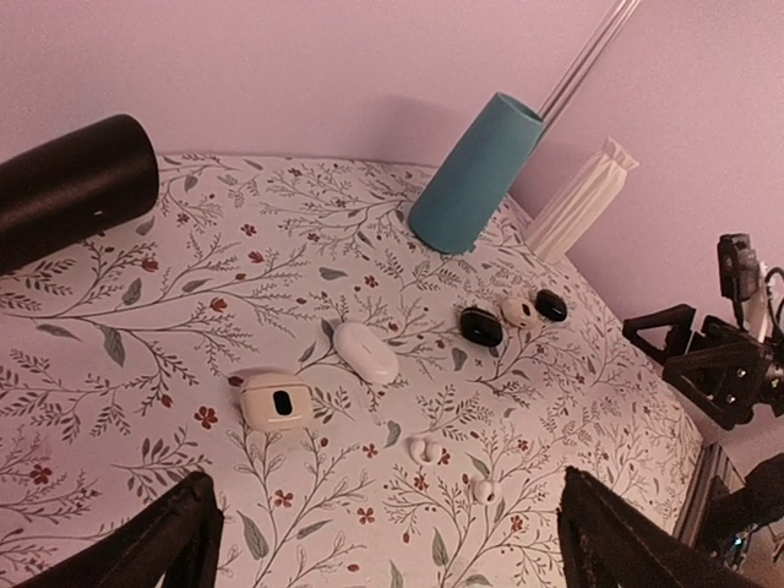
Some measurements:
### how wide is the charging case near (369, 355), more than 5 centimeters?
no

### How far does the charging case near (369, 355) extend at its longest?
6.6 centimeters

